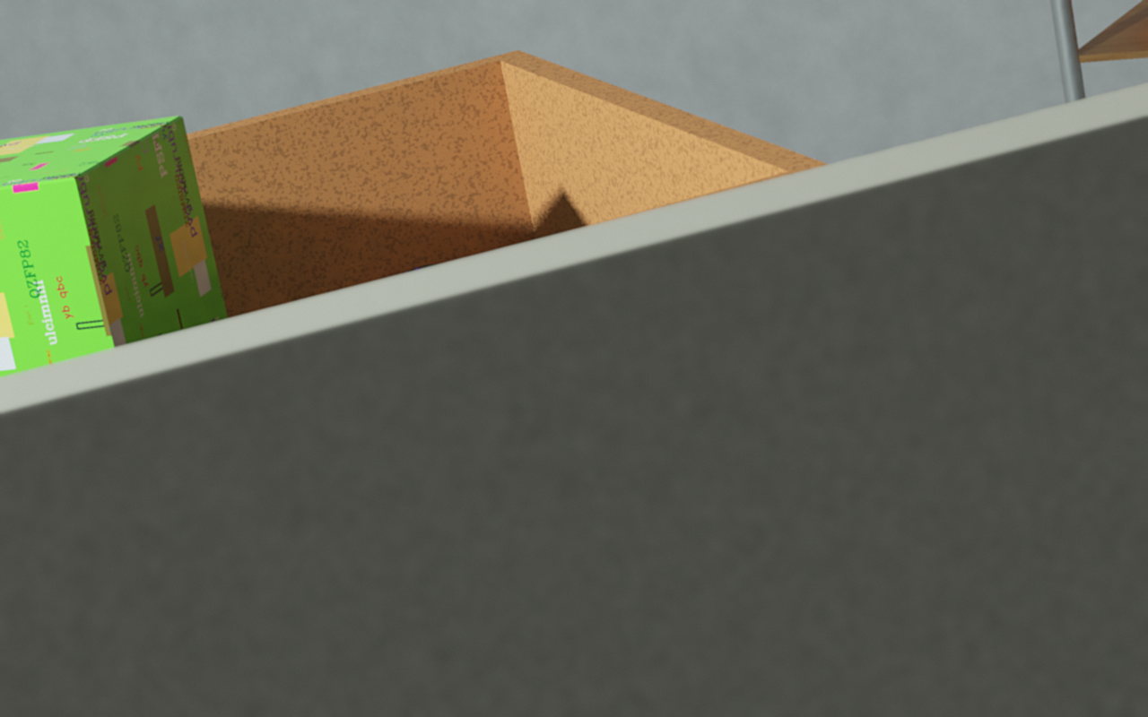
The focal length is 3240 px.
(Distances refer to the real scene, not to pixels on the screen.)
direct distance the spot at (199, 125)–the spot at (1110, 362): 347.9 cm
the spot at (158, 130) z-depth: 107.5 cm
depth difference (the spot at (199, 125) farther than the spot at (562, 112)): 276.5 cm
the spot at (22, 139) z distance from camera: 110.6 cm
